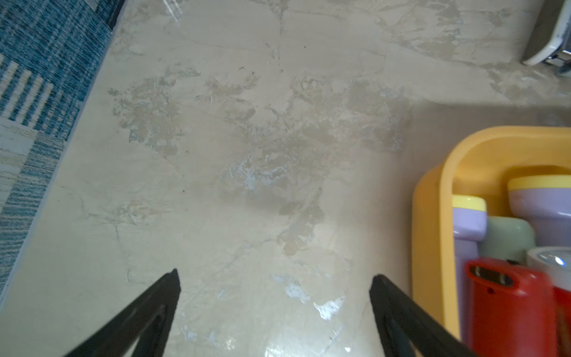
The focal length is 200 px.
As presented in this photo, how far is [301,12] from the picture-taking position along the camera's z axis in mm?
279

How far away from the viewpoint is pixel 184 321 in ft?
0.670

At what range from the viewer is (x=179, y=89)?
0.890ft

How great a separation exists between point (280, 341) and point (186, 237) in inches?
5.45

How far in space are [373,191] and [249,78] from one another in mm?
200

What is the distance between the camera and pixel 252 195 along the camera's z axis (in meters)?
0.227

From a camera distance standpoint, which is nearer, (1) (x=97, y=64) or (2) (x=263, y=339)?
(2) (x=263, y=339)

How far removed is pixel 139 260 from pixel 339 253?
0.219 metres

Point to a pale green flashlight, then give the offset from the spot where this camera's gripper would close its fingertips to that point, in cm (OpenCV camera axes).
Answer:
(510, 238), offset (18.0, -0.4, 5.9)

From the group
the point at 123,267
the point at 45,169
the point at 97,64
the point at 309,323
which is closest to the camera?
the point at 309,323

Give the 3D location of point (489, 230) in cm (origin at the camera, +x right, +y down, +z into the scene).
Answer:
(17.4, 4.3, 16.2)

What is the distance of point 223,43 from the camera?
0.924ft

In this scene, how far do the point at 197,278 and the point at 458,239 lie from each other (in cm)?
24.4

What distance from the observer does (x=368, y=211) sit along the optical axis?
209 mm

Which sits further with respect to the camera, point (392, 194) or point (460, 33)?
point (460, 33)

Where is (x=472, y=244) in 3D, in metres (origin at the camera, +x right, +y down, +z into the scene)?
(0.157, 0.054, 0.160)

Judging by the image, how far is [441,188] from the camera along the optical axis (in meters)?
0.142

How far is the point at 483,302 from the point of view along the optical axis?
137 millimetres
